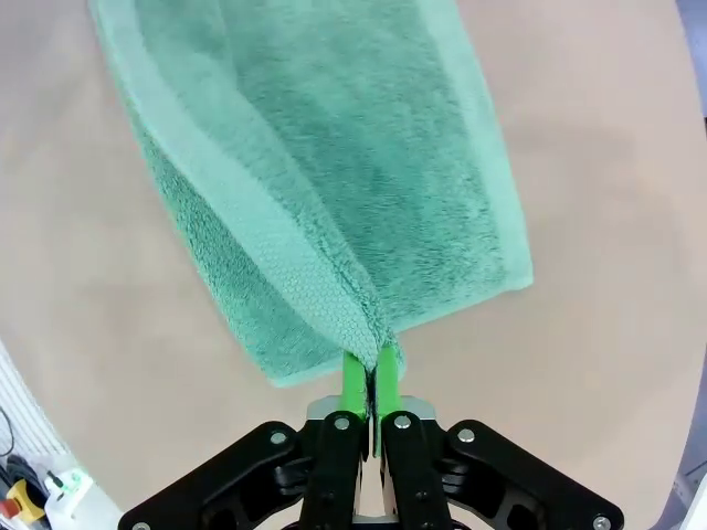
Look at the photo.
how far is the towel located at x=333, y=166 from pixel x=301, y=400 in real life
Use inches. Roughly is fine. 6 inches
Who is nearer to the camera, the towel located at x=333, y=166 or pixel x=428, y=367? The towel located at x=333, y=166
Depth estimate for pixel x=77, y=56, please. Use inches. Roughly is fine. 7 inches
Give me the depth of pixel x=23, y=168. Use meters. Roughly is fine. 0.21 meters
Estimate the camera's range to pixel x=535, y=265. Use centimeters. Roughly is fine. 23 centimeters
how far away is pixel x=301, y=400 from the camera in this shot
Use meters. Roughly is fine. 0.26 meters
